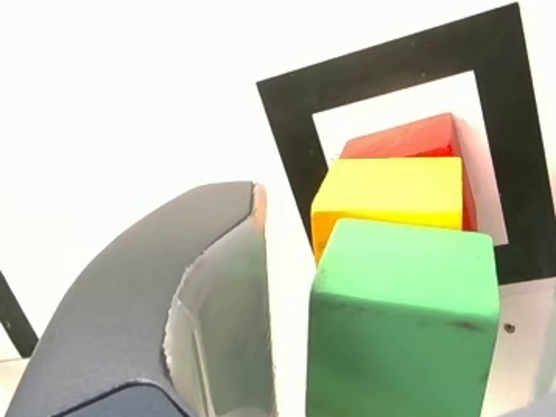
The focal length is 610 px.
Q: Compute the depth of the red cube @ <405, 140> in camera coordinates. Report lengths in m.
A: 0.21m.
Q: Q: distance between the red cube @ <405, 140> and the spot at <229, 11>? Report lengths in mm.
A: 83mm.
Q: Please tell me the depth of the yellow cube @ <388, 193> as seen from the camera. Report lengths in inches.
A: 7in.
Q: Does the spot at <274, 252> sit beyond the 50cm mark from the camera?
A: No.
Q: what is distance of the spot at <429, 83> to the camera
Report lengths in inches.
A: 9in.
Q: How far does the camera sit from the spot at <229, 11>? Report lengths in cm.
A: 23cm.
